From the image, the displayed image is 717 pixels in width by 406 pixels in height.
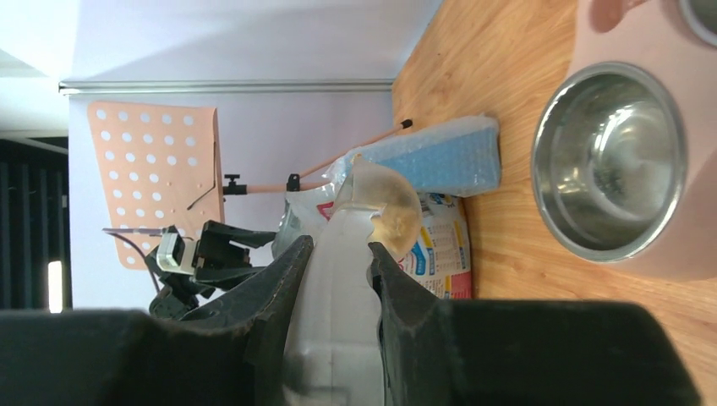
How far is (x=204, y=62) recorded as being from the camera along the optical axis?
0.93 meters

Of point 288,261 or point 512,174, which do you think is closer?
point 288,261

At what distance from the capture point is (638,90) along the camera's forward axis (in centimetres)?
22.7

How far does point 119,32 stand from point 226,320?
921mm

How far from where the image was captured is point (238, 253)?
0.64m

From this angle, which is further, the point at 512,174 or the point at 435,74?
the point at 435,74

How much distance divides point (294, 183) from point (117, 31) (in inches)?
19.23

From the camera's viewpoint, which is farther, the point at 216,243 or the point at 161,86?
the point at 161,86

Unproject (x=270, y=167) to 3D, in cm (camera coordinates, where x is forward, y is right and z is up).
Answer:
(109.1, -25.4, 10.2)

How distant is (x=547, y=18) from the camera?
366 mm

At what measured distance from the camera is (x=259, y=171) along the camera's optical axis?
3.568ft

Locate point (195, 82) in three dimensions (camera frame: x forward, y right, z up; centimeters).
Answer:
(105.8, -46.6, 34.7)

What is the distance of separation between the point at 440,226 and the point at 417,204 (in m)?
0.35

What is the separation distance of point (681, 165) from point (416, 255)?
33.8 cm

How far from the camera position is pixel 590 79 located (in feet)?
0.82

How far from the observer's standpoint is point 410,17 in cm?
74.2

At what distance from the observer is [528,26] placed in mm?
399
